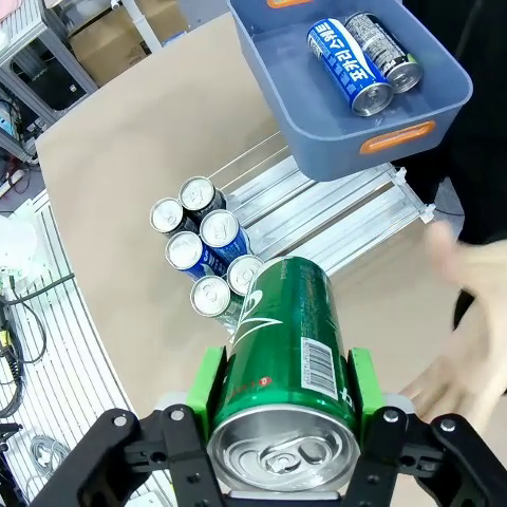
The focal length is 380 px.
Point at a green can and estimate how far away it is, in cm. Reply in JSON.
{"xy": [283, 437], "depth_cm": 10.1}
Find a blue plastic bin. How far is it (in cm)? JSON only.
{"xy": [335, 143], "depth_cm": 32.2}
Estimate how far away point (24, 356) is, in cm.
78.4
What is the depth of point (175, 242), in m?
0.49
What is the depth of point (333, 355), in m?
0.13
